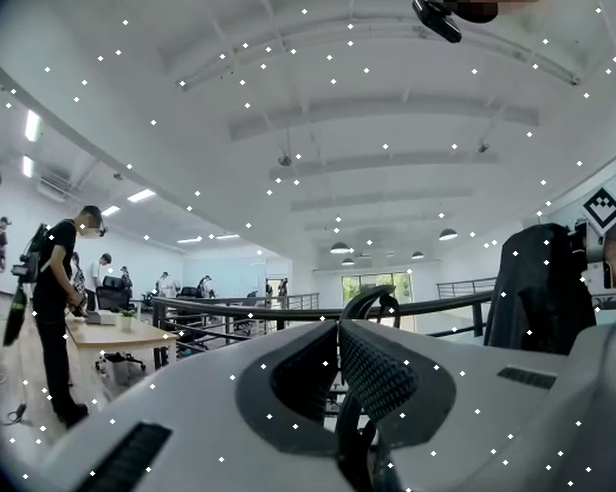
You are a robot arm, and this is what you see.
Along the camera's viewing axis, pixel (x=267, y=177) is 3.89 m out.
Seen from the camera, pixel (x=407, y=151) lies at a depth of 2.92 m.
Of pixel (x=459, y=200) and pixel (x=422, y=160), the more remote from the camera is pixel (x=459, y=200).
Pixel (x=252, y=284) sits 5.89 m from the camera.
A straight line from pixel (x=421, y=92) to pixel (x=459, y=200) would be 3.69 m long.
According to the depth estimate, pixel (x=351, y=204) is 4.65 m from the camera.
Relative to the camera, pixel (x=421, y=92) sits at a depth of 1.65 m.
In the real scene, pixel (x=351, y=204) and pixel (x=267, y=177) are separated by 2.28 m, point to point.
